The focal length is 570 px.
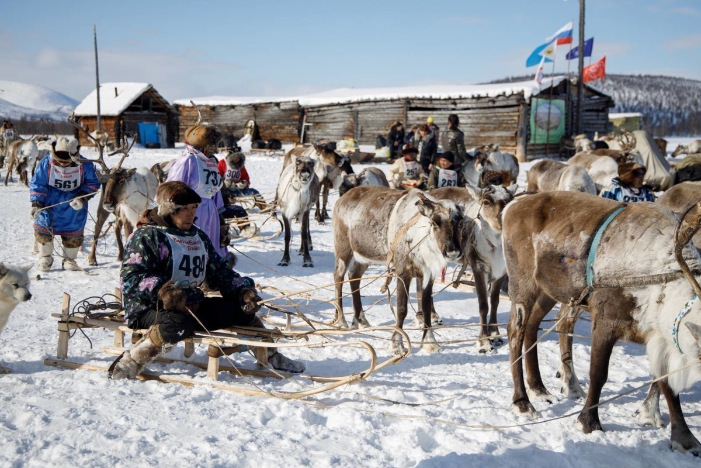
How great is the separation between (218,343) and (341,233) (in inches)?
96.5

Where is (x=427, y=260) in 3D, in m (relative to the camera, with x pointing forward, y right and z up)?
(5.11, 0.69, -0.24)

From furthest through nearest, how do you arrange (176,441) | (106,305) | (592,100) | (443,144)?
(592,100) > (443,144) > (106,305) > (176,441)

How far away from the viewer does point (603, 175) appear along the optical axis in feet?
35.2

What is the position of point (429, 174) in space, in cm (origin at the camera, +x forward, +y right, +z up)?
(1070, 148, 111)

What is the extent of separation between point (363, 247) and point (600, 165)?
7.21m

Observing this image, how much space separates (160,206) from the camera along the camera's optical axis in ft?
12.7

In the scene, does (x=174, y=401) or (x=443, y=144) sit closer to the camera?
(x=174, y=401)

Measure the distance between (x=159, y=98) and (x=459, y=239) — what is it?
3050 centimetres

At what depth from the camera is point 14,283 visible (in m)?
4.07

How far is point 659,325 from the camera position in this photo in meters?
3.25

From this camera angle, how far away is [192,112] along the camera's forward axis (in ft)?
99.8

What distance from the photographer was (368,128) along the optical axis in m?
24.5

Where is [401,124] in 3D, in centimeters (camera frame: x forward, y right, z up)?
(1975, 177, 378)

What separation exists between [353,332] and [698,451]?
205cm

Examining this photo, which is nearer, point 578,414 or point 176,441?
point 176,441

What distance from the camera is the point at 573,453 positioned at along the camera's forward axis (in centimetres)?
315

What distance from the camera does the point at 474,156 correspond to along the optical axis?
11594mm

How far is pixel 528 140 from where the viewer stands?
20.6 m

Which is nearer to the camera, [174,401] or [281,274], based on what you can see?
[174,401]

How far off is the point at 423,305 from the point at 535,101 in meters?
17.5

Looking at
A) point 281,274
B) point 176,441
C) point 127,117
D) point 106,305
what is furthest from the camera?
point 127,117

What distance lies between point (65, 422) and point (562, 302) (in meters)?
3.09
